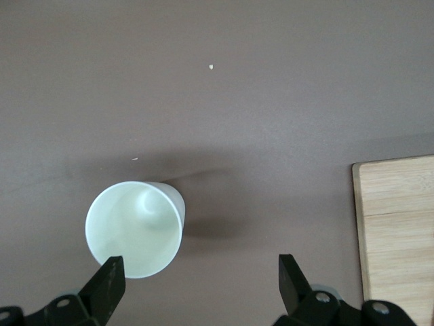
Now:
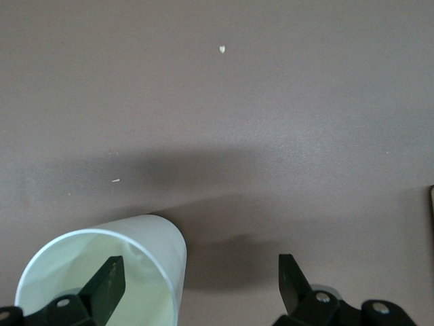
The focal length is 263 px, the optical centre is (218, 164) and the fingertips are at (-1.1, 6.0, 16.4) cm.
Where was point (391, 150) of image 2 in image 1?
[326, 139]
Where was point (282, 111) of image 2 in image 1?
[252, 111]
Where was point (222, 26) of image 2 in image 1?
[210, 50]
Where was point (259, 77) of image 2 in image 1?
[237, 87]
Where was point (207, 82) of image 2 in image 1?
[200, 90]
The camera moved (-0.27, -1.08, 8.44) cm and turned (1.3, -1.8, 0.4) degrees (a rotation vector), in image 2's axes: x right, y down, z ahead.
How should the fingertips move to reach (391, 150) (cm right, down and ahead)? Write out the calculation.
Same point in image 1: (326, 139)
Lens distortion: small
Corrected for the turn = (326, 139) rotated by (-1.3, 1.8, -0.4) degrees = (335, 144)
Shift in x = 335 - 391 = -56 px
Pixels from centre = 335 - 218 = 117 px
Depth = (focal length × move right - pixels from centre × move ahead) / shift = (263 × (-0.27) - 117 × 8.44) / (-56) = (-71.01 - 987.48) / (-56) = -1058.49 / (-56) = 18.9 cm
Right of the camera ≈ 12.6 cm
Down from the camera ≈ -1.0 cm
Offset = (right, down, depth) - fingertips = (12.6, -1.0, 18.9) - (-1.1, 6.0, 16.4) = (13.7, -7.0, 2.5) cm
Is that point where the fingertips would close? no
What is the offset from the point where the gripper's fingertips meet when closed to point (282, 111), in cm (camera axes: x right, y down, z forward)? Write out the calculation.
Same point in image 1: (252, 111)
Lens distortion: small
Corrected for the turn = (252, 111) rotated by (-1.3, 1.8, -0.4) degrees = (260, 117)
Shift in x = 260 - 282 = -22 px
Pixels from centre = 260 - 218 = 42 px
Depth = (focal length × move right - pixels from centre × move ahead) / shift = (263 × (-0.27) - 42 × 8.44) / (-22) = (-71.01 - 354.48) / (-22) = -425.49 / (-22) = 19.3 cm
Right of the camera = (x - centre x) × depth / focal length = (282 - 218) × 19.3 / 263 = 4.7 cm
Down from the camera = (y - centre y) × depth / focal length = (111 - 164) × 19.3 / 263 = -3.9 cm
Offset = (right, down, depth) - fingertips = (4.7, -3.9, 19.3) - (-1.1, 6.0, 16.4) = (5.8, -9.9, 2.9) cm
Is that point where the fingertips would close? no
